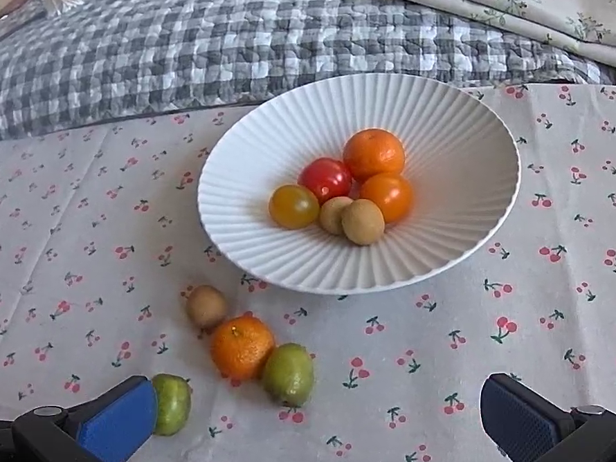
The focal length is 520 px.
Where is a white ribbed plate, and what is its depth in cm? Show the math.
Position in the image: (463, 157)
Opposite edges: (198, 210), (518, 157)
Size in the image = sqrt((518 - 198)^2 + (210 - 157)^2) = 324 px
Physical size ≈ 21.2 cm
Distance = focal length * physical size / size in the image = 520 * 21.2 / 324 = 34.0 cm
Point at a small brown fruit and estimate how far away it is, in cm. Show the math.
Position in the image: (363, 223)
Opposite edges: (363, 199), (363, 245)
Size in the image = 245 - 199 = 46 px
Physical size ≈ 2.8 cm
Distance = focal length * physical size / size in the image = 520 * 2.8 / 46 = 31.7 cm
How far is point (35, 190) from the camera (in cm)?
46.1
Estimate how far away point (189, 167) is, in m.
0.428
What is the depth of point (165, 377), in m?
0.278
